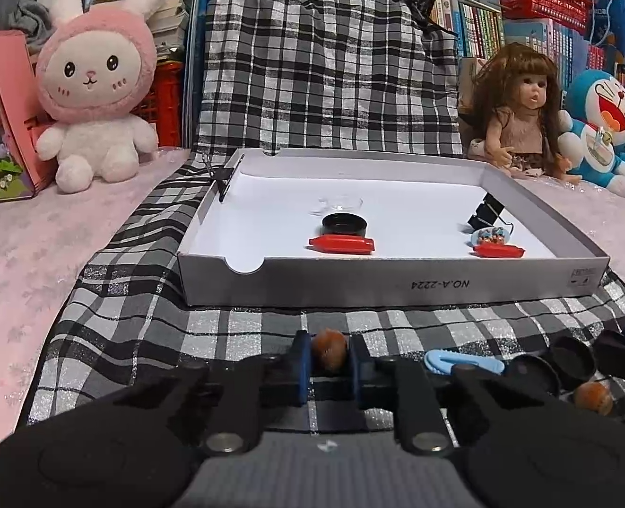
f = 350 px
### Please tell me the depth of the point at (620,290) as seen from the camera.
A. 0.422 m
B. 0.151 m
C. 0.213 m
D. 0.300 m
C

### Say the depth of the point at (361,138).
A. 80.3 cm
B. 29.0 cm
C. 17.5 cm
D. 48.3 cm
D

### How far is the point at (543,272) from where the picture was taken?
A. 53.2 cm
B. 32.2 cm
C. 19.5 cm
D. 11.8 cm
C

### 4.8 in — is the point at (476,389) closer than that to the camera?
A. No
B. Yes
B

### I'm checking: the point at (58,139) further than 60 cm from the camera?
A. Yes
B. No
B

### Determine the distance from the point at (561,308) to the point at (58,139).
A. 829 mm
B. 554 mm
B

